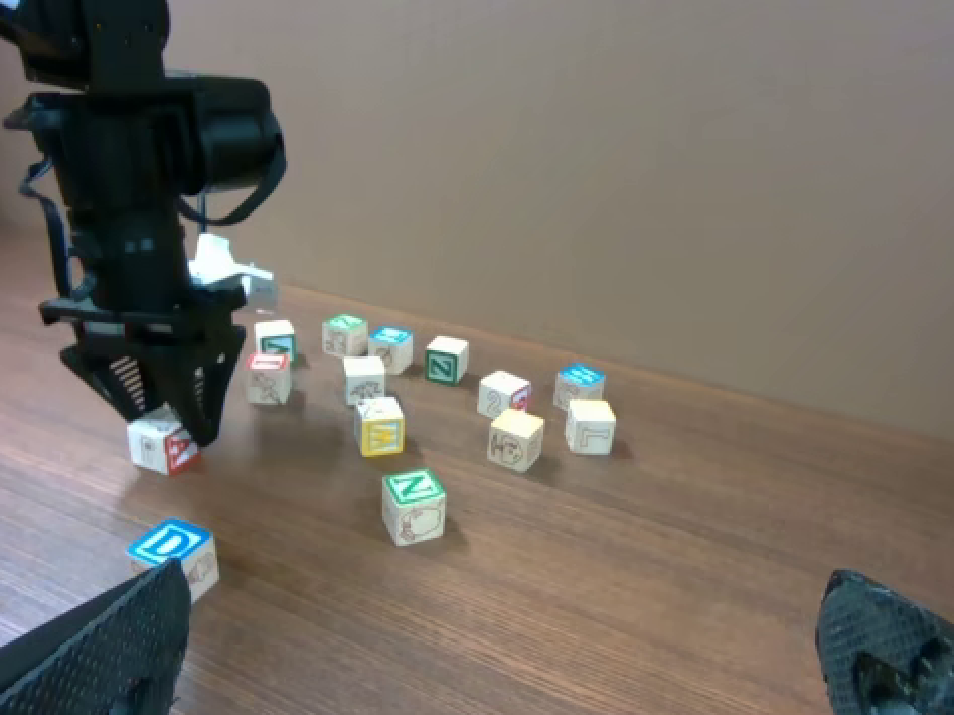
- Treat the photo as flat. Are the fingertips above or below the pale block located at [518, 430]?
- The fingertips appear below the pale block located at [518, 430] in the photo.
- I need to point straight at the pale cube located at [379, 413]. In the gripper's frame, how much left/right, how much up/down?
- To line the gripper up with the pale cube located at [379, 413] in its own frame, it should move 9.0 cm left and 15.1 cm down.
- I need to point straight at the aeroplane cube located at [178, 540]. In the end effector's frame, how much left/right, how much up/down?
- To line the gripper up with the aeroplane cube located at [178, 540] in its own frame, it should move 16.4 cm left and 14.4 cm down.
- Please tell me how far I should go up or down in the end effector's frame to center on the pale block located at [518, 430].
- For the arm to point straight at the pale block located at [518, 430], its up/down shift in gripper coordinates is 16.1 cm down.
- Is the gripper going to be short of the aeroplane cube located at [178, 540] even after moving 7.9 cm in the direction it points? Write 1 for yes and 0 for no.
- 1
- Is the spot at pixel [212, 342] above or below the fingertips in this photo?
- In the photo, the spot at pixel [212, 342] is above the fingertips.
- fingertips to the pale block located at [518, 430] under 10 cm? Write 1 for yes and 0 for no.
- 0
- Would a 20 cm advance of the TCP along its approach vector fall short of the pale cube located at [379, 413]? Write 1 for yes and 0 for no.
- 1
